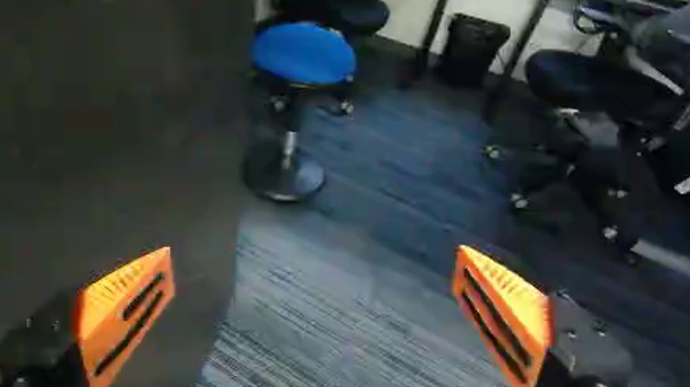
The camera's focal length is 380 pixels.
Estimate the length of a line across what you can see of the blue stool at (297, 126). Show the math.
True size ~ 59.7 cm
Endpoints: (292, 201), (306, 22)
Size in pixels = sqrt((306 - 292)**2 + (201 - 22)**2) = 180 px
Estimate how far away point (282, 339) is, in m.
0.995
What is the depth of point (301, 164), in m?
1.433
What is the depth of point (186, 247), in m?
0.558
